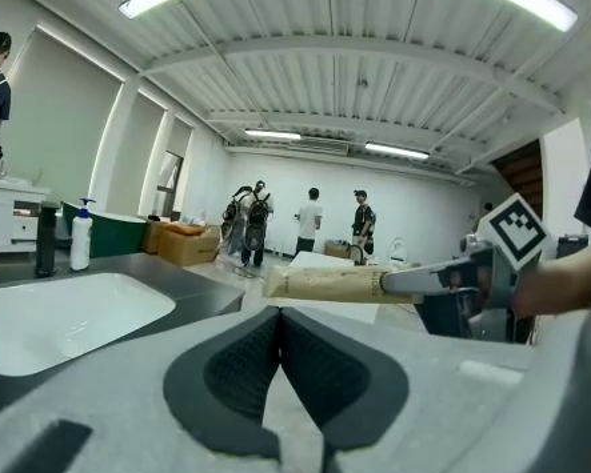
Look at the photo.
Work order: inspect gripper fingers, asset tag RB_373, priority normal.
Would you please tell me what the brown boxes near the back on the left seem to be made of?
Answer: Cardboard
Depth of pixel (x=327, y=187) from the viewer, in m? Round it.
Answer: 4.6 m
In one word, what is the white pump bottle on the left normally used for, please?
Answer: Washing
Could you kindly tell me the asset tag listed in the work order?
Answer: RB_373
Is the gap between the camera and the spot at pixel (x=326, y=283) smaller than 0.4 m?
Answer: Yes
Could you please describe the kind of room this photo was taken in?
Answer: It is a large indoor room with white walls and a ribbed ceiling.
